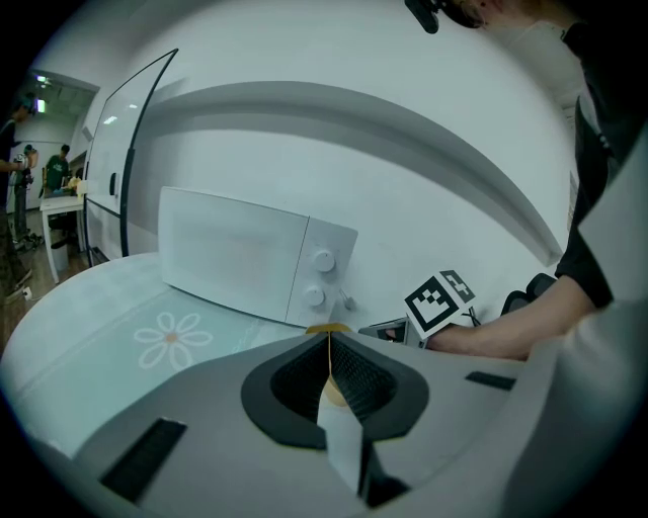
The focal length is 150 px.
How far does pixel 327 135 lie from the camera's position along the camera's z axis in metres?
0.540

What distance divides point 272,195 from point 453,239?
34.19 inches

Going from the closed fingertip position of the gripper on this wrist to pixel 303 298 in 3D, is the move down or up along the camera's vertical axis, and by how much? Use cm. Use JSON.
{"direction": "down", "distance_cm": 3.1}

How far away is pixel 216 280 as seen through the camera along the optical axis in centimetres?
28.9

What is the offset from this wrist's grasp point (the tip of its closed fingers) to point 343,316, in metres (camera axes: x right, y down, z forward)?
(0.046, 0.122, 0.333)

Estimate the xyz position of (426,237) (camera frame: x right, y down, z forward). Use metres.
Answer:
(0.462, -0.097, 0.625)

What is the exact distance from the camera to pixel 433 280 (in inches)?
6.56

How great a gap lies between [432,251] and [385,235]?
10.19 inches

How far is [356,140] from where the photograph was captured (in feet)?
1.768

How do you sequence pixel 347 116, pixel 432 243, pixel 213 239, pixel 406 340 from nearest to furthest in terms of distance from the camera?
pixel 406 340 → pixel 213 239 → pixel 347 116 → pixel 432 243

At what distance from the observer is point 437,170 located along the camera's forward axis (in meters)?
0.544

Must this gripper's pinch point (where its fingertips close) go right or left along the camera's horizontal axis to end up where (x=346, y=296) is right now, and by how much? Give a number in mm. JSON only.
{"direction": "right", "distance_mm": 69}

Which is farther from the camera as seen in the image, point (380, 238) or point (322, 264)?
point (380, 238)

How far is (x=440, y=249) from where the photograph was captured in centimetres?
63.5

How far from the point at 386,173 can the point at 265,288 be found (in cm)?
62.3

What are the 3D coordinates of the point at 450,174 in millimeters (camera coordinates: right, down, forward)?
(575, -390, 541)

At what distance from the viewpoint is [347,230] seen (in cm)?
27.3

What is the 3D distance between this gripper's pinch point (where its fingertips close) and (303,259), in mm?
187

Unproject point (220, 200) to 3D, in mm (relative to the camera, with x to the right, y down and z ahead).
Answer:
(-198, -108, 244)

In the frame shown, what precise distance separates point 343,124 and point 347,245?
0.594 metres

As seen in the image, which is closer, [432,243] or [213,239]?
[213,239]

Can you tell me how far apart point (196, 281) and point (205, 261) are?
63mm

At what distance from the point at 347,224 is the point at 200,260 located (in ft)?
1.740

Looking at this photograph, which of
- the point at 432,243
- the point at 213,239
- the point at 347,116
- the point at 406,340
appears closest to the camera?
the point at 406,340

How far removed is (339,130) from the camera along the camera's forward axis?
53.1cm

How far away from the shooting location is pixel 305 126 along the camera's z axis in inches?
21.00

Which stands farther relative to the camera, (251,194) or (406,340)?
(251,194)
